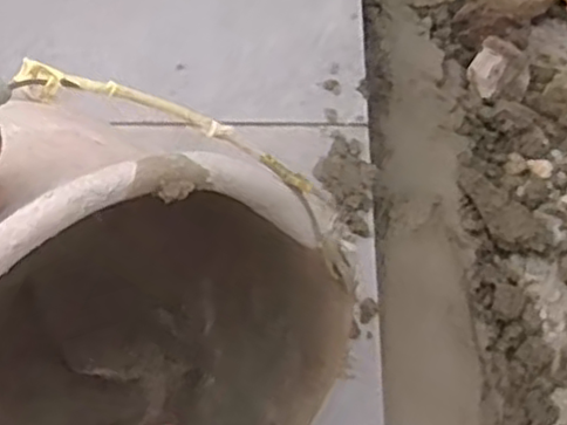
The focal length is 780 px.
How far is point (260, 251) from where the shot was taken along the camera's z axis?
496 millimetres

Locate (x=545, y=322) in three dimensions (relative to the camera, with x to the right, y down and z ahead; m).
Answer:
(0.208, 0.087, 0.656)

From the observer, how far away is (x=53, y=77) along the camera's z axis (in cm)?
31.9

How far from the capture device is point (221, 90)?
24.80 inches

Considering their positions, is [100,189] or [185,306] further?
[185,306]

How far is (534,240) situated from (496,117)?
0.115 meters

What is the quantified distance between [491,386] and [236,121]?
0.282 m

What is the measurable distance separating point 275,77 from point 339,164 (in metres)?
0.091

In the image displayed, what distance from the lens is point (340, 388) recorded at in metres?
0.572

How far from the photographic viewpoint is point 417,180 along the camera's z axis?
0.677 meters

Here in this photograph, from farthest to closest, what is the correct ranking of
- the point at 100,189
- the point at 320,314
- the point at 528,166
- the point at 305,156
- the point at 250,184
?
the point at 528,166 > the point at 305,156 > the point at 320,314 > the point at 250,184 > the point at 100,189

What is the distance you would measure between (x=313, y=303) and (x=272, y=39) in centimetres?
27.3

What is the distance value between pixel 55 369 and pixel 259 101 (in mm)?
262

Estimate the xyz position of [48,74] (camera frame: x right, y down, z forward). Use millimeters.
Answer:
(-99, -58, 320)

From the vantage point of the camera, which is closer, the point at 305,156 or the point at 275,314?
the point at 275,314

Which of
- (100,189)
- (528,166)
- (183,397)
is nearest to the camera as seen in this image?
(100,189)

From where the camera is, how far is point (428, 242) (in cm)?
64.5

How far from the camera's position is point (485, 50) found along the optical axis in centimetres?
69.4

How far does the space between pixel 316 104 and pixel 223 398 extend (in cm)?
24.7

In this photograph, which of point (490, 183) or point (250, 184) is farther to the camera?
point (490, 183)

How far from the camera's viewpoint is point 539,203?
2.248 ft

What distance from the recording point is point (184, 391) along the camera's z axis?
1.741ft

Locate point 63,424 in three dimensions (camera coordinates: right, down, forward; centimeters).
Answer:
(-14.3, 13.8, 50.6)
